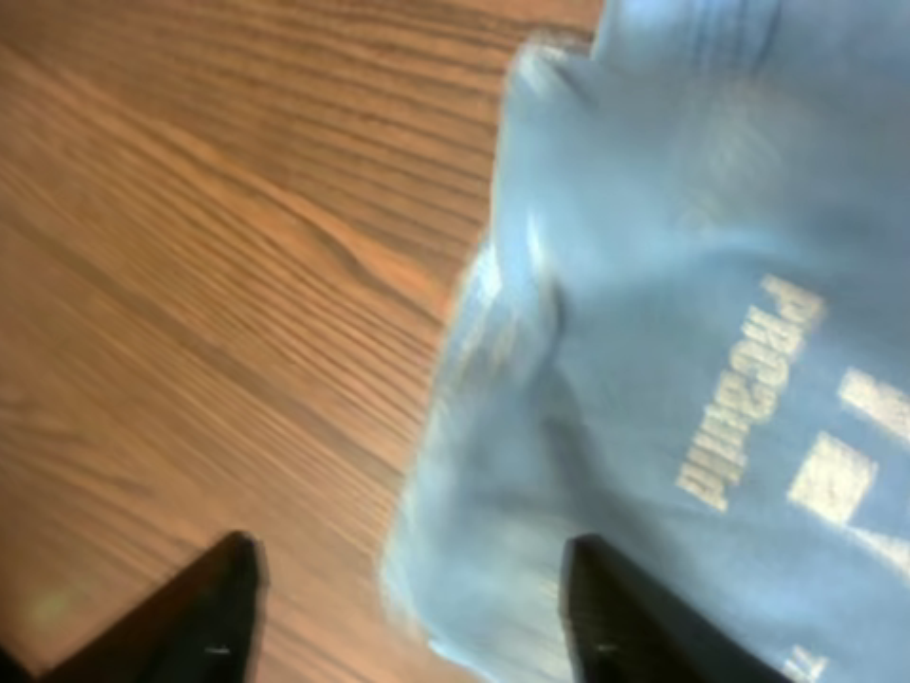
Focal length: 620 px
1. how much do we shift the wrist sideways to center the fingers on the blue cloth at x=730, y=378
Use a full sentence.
The left/right gap between the gripper fingers and the blue cloth at x=730, y=378 measures 3.4 inches right.
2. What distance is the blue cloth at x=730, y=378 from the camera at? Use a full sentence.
Along the camera's viewing axis, the blue cloth at x=730, y=378 is 6.6 inches out.
